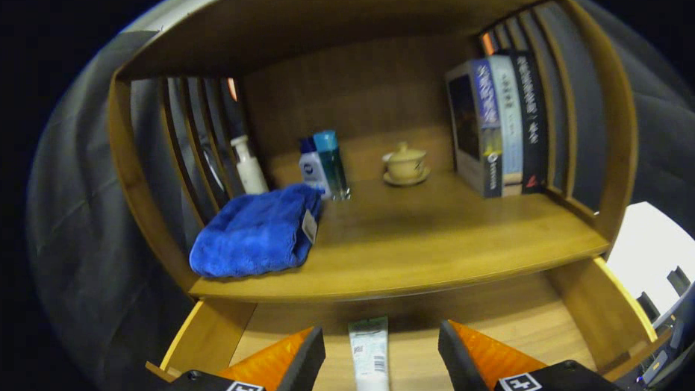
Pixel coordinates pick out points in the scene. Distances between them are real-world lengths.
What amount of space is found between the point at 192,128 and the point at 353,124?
13.03 inches

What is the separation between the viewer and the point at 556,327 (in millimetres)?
183

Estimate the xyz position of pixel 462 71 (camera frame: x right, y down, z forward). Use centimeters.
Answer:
(16.6, -23.3, 30.5)

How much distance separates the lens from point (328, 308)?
35.4cm

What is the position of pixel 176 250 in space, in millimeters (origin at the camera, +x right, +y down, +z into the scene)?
(-257, 78, 288)

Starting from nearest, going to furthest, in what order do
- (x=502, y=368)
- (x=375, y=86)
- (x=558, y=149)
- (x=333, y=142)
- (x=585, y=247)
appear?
(x=502, y=368) → (x=585, y=247) → (x=558, y=149) → (x=333, y=142) → (x=375, y=86)

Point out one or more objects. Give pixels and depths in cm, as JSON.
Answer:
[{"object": "lidded cup", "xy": [405, 164], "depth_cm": 43.6}, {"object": "wooden countertop", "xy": [433, 244], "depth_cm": 26.2}, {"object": "white tube", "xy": [371, 360], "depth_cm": 21.4}, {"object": "folded blue towel", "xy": [257, 235], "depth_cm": 28.5}]

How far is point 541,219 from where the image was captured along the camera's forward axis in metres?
0.24

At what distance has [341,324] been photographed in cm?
31.5

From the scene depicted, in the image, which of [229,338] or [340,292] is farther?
[229,338]

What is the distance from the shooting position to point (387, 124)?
0.51 meters

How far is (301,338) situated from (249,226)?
0.23 metres

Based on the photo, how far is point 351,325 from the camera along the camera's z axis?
0.30 metres

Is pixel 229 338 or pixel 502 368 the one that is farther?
pixel 229 338

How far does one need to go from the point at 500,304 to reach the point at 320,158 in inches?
16.27

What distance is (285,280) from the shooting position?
26.3 cm

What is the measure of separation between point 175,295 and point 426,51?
683 millimetres

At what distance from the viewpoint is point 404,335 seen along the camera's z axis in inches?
10.46
